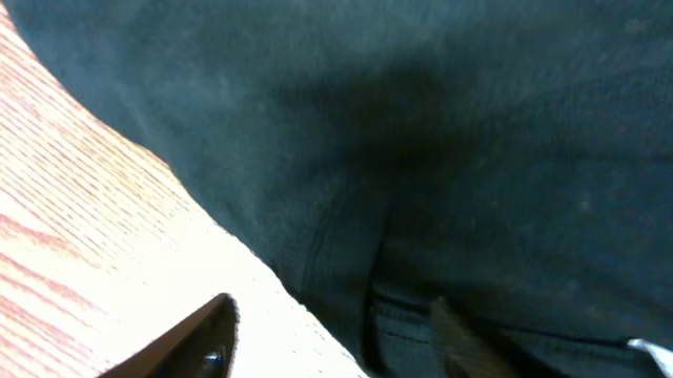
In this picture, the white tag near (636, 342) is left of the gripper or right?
right

